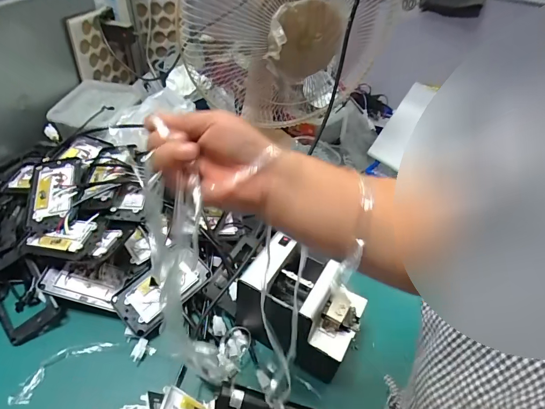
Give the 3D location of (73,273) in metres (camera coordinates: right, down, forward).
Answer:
(-0.347, 0.121, 0.618)

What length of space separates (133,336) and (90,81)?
75.1cm

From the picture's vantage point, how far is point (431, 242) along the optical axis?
35.2cm

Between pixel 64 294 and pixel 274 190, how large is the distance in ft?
1.633

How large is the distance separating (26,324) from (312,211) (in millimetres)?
556

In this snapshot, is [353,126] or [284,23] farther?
[353,126]

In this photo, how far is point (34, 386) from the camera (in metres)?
0.528

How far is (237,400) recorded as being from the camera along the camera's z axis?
1.644 ft

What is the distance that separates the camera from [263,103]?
730mm

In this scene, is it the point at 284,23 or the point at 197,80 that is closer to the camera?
the point at 284,23

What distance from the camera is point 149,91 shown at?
987 mm

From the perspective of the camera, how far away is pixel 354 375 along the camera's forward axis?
0.563 m

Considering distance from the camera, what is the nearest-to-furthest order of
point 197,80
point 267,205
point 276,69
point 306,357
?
point 267,205 < point 306,357 < point 276,69 < point 197,80

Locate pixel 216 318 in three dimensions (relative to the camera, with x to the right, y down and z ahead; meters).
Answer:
(-0.096, 0.197, 0.609)

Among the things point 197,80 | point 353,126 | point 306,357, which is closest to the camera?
point 306,357

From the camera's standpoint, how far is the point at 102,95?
999mm

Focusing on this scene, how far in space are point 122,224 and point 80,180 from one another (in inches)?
5.61

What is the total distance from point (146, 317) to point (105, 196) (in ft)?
0.767

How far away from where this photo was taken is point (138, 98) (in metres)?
1.000

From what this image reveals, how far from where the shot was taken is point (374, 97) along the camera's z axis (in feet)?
3.674

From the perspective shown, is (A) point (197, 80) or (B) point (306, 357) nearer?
(B) point (306, 357)

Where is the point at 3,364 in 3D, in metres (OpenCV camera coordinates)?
(-0.416, 0.246, 0.546)

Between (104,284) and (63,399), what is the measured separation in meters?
0.179
